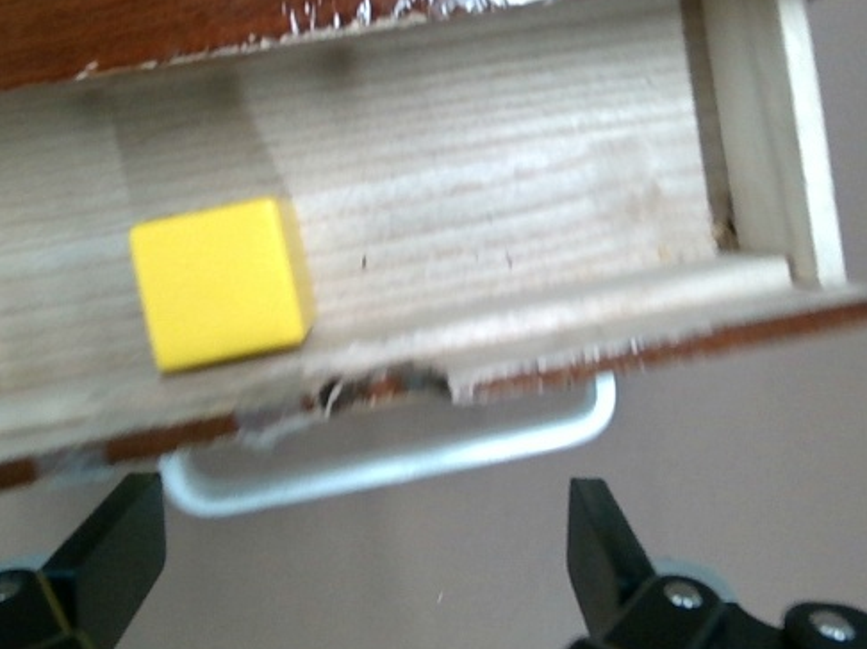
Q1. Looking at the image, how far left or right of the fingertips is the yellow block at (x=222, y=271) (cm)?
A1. left: 5.1 cm

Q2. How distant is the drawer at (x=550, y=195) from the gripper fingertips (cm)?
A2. about 15.0 cm

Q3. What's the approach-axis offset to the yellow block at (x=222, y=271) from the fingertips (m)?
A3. about 0.062 m

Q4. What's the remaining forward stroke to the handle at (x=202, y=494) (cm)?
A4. about 7.2 cm

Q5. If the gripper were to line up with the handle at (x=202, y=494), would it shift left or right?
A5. left

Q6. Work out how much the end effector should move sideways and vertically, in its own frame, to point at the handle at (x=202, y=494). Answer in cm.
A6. left: 6.4 cm, down: 3.6 cm

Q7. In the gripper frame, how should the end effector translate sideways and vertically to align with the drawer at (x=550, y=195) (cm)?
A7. right: 6.4 cm, up: 6.6 cm

